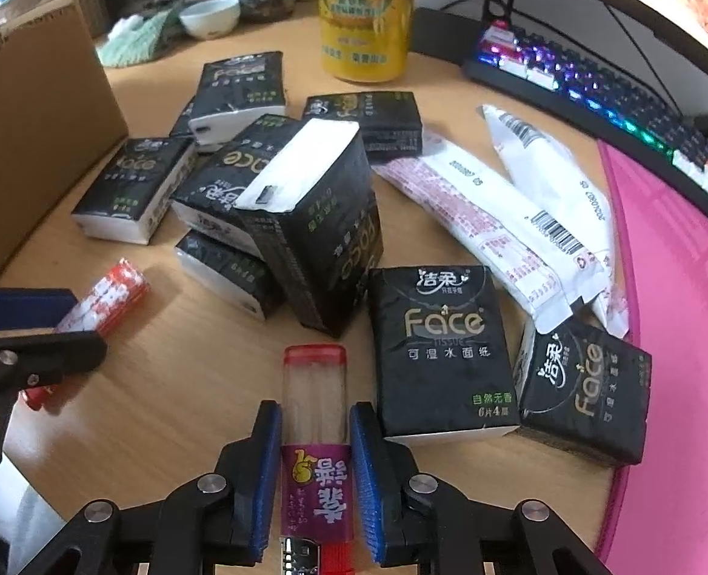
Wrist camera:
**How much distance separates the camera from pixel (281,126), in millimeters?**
Maybe 137 millimeters.

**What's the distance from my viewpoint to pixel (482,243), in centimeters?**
Around 15 centimeters.

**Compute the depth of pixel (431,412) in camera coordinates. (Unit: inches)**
Estimated at 4 inches.

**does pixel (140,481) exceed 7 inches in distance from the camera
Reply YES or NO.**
NO

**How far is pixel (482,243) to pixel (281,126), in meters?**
About 0.10 meters, straight-line.

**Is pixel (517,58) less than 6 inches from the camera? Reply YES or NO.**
NO

